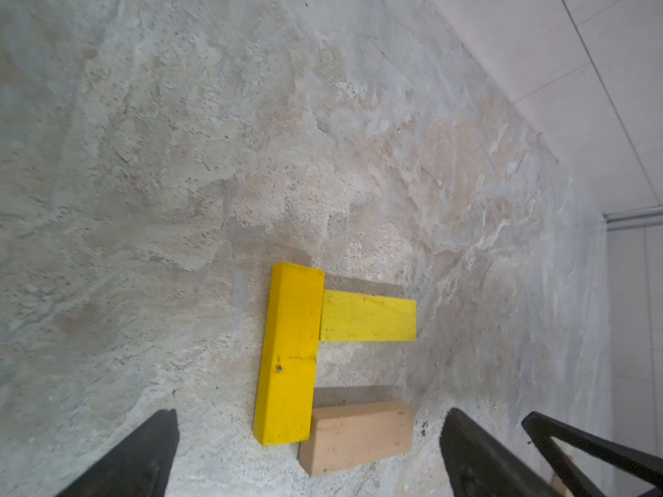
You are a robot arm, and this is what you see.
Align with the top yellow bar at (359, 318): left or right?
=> right
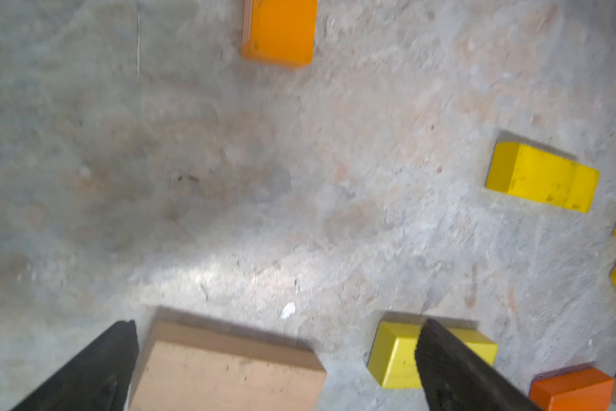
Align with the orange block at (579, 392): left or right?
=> right
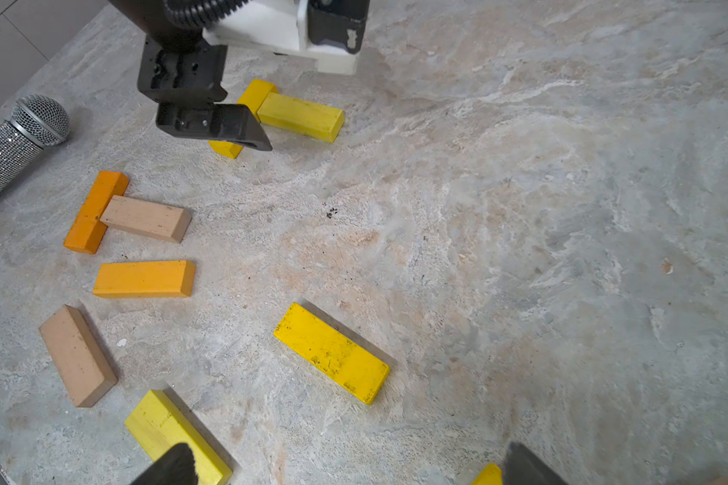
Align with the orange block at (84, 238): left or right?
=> left
